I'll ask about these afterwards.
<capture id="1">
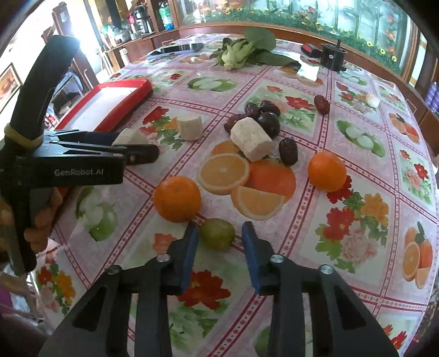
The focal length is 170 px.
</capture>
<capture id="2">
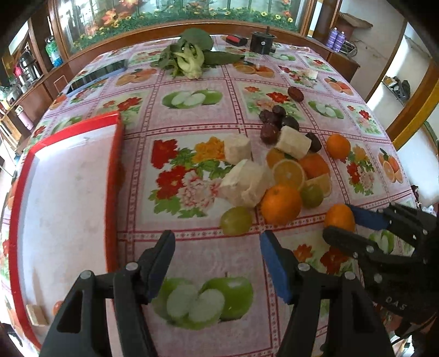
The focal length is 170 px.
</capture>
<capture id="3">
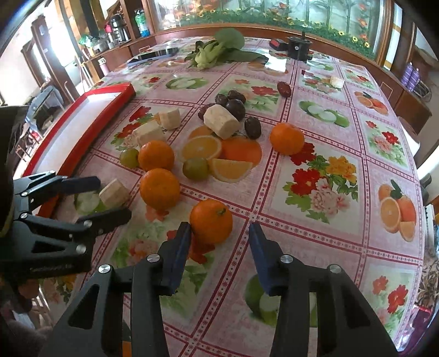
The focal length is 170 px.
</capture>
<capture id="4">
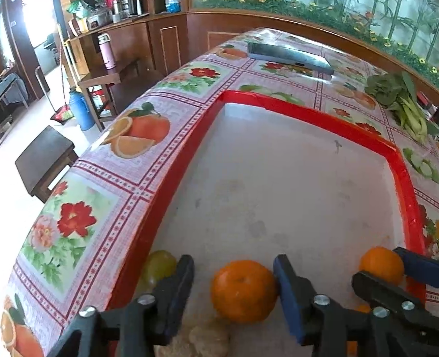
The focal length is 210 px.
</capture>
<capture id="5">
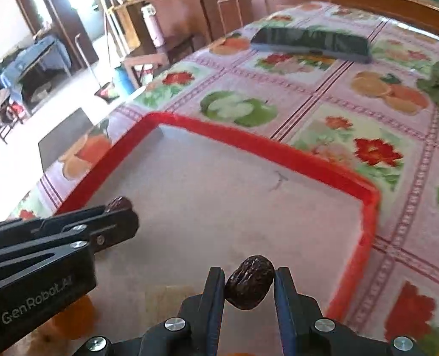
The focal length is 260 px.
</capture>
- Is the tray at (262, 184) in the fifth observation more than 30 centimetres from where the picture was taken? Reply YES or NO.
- NO
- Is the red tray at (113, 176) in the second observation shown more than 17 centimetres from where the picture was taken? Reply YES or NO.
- NO
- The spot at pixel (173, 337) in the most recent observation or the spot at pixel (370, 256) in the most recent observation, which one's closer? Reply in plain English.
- The spot at pixel (173, 337) in the most recent observation, it seems.
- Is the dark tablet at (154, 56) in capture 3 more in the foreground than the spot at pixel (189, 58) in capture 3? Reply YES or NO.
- NO
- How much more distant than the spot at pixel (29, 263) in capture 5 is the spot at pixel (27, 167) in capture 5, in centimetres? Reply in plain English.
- 174.1 centimetres more distance.
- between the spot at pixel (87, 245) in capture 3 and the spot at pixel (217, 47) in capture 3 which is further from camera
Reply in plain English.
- I think the spot at pixel (217, 47) in capture 3.
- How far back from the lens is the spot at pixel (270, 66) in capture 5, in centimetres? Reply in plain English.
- 29.5 centimetres, roughly.
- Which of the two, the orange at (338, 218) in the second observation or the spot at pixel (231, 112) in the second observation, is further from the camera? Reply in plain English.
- The spot at pixel (231, 112) in the second observation is further.
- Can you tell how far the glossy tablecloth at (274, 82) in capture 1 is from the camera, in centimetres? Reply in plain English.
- 22.6 centimetres.
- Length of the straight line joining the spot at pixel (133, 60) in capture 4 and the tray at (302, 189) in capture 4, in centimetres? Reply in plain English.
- That's roughly 137.6 centimetres.
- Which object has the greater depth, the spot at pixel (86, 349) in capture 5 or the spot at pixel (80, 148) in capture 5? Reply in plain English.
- The spot at pixel (80, 148) in capture 5 is the more distant one.
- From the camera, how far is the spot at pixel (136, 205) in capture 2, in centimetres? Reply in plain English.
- It's 14.7 centimetres away.
